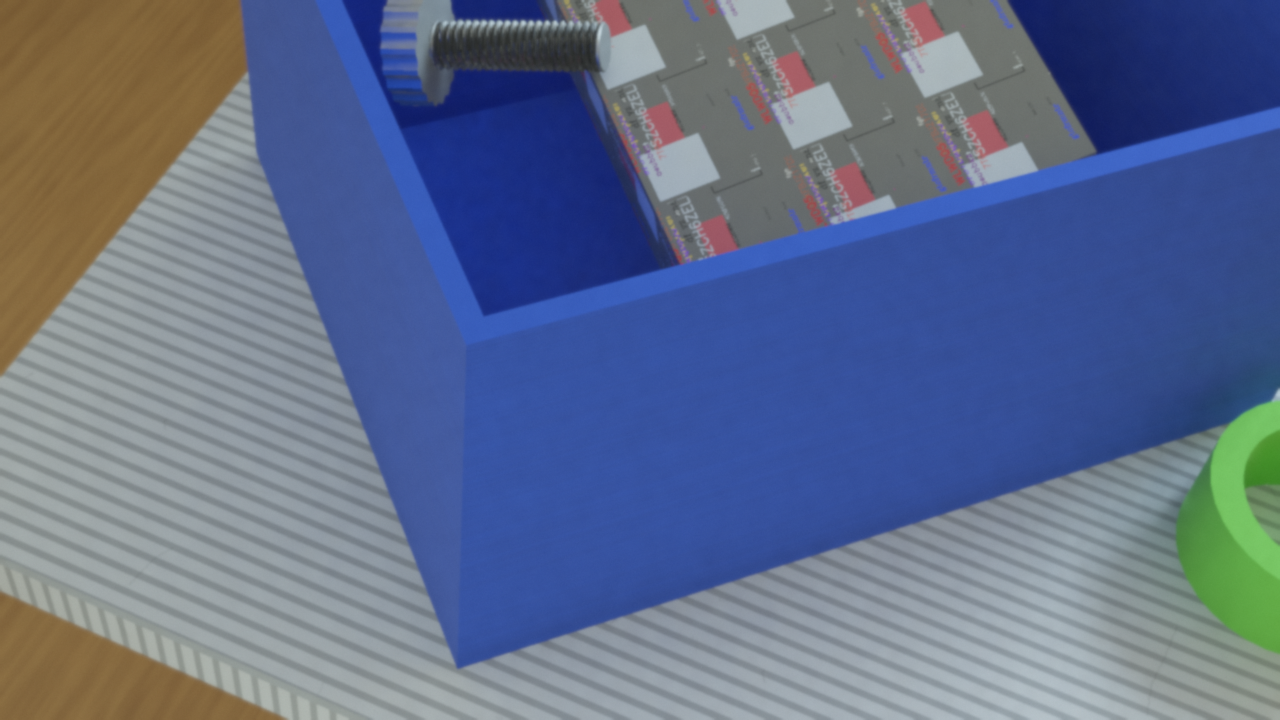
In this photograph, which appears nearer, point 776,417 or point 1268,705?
point 776,417

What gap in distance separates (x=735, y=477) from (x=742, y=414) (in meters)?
0.045

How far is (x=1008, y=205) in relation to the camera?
671 millimetres

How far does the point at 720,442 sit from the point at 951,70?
0.168 metres

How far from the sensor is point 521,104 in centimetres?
97.4

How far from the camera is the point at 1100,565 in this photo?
0.843m

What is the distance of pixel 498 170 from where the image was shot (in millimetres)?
946

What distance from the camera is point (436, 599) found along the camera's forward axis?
2.586ft

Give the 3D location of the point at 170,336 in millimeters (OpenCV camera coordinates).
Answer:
(-213, -11, 872)

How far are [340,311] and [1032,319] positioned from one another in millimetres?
293

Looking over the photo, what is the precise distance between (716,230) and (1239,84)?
0.276 m

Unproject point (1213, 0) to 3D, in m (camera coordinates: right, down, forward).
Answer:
(0.252, -0.158, 0.844)

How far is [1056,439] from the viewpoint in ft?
2.745

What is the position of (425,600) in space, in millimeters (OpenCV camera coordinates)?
(-90, 100, 803)

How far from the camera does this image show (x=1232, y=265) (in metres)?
0.773

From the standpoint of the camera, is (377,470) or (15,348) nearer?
(377,470)

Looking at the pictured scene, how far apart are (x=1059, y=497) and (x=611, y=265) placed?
23.5cm

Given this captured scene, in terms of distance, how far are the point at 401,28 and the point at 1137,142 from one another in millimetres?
384

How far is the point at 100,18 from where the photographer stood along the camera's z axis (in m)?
1.961

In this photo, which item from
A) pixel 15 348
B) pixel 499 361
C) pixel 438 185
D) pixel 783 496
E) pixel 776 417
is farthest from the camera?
pixel 15 348

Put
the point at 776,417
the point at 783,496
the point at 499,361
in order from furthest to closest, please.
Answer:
the point at 783,496, the point at 776,417, the point at 499,361

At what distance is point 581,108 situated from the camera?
3.204ft

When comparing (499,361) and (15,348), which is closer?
(499,361)
